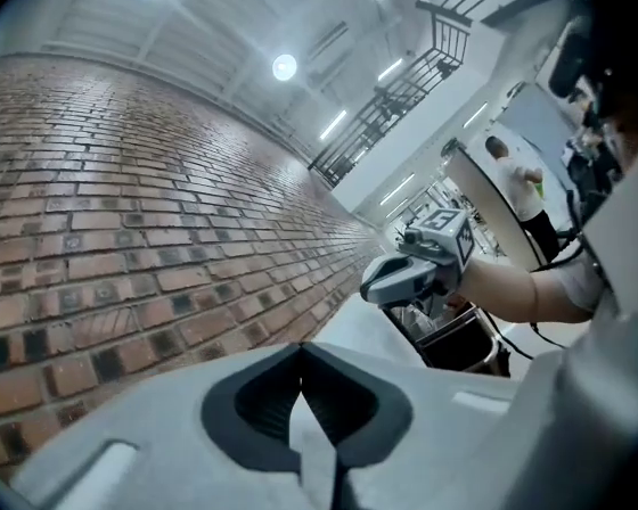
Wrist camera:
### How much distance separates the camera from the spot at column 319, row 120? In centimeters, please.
460 centimeters

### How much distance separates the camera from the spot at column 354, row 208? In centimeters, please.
345 centimeters

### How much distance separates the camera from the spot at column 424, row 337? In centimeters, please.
81 centimeters

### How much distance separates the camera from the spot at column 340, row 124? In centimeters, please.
472 centimeters

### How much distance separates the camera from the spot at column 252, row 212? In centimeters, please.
70 centimeters

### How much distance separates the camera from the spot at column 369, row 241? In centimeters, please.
273 centimeters

